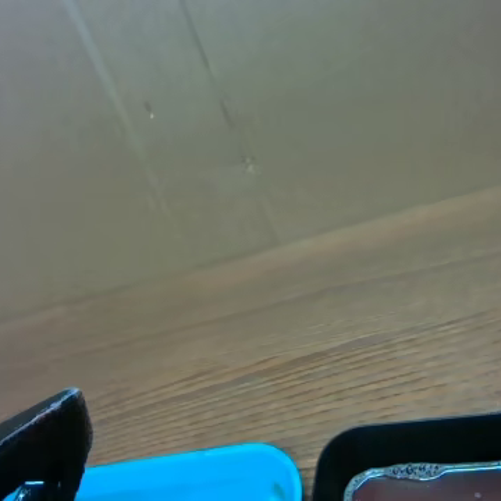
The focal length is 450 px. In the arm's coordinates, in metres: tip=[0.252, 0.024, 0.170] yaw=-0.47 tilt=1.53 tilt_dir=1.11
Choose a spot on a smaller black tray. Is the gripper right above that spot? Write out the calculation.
Smaller black tray: pixel (472, 439)
Where the gripper would land: below the image
Gap right in the image: about 0.045 m
Gap up in the image: about 0.108 m
Image right, in the arm's axes = (cos(yaw), sin(yaw)) = (cos(-0.47), sin(-0.47)) = (0.892, -0.453)
Image up, in the arm's axes = (-sin(yaw), cos(yaw)) = (0.453, 0.892)
Move = gap right * image right + gap up * image up = 0.045 * (0.892, -0.453) + 0.108 * (0.453, 0.892) = (0.089, 0.076) m
New position = tip + move = (0.252, 0.024) + (0.089, 0.076) = (0.341, 0.100) m
Length of the move = sqrt(0.089^2 + 0.076^2) = 0.117 m
Lined up (within 0.02 m)? 0.117 >= 0.02, so no
